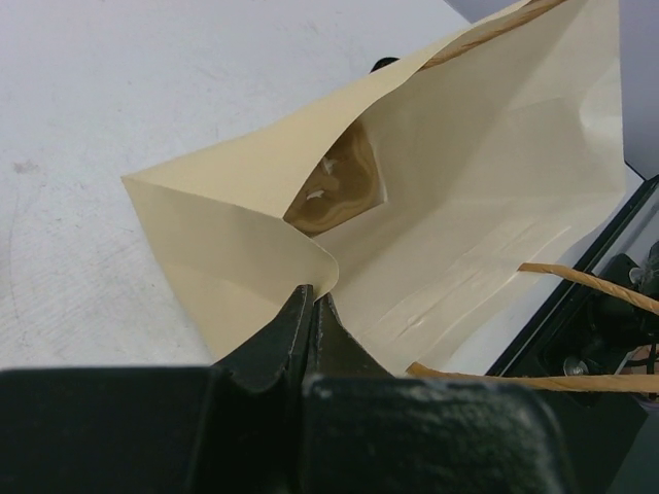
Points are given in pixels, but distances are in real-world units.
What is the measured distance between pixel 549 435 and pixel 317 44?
573 mm

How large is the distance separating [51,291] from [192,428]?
0.386 metres

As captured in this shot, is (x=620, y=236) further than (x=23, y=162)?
Yes

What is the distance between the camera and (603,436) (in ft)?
1.319

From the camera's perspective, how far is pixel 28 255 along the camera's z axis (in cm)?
35.0

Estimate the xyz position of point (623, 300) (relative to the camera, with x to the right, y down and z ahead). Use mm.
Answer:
(278, 45, 375)

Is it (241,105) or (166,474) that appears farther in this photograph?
(241,105)

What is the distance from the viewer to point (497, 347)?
41.5 cm

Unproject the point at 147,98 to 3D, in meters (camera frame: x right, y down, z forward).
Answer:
(-0.197, -0.168, 0.439)

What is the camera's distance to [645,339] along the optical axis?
0.394m

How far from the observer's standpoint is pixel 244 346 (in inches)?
3.56

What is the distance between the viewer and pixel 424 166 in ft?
1.127

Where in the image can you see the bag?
(463, 175)

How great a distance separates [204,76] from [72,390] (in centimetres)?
50.0

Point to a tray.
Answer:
(345, 189)

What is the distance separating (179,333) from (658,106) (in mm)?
683

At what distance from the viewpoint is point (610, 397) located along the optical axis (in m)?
0.421

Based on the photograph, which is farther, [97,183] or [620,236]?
[620,236]

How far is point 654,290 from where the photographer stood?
37.4 centimetres
